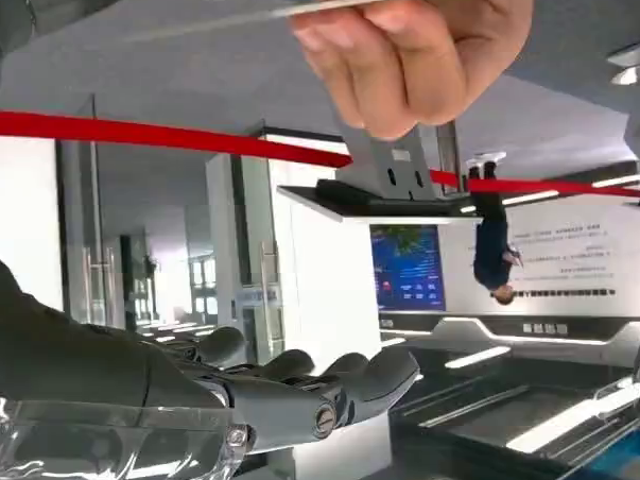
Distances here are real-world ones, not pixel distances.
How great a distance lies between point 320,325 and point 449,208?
2.36 metres

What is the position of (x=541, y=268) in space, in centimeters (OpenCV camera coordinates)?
(334.4, 42.6, 710.3)

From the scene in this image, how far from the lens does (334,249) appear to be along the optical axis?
364.6 cm

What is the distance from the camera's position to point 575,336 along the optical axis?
677.4cm

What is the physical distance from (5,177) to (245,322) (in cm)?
192.0

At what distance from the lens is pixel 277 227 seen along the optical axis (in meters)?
3.32

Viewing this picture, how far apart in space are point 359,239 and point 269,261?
2.889 ft

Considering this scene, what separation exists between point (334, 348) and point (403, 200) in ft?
8.28

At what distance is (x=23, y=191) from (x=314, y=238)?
1973 millimetres

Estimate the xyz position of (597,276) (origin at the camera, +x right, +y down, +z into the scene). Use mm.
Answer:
(3848, 511, 6564)

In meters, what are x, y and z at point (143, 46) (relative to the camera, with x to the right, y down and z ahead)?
(-0.843, -0.927, 2.143)

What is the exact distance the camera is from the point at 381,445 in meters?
3.68

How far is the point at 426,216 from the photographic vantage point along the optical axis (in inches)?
45.53

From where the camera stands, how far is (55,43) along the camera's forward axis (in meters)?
2.04

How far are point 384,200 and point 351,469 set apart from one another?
2945 mm

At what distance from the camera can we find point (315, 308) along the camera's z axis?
343.9 cm

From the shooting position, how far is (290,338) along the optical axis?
128.29 inches

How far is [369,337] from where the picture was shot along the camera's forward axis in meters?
3.77
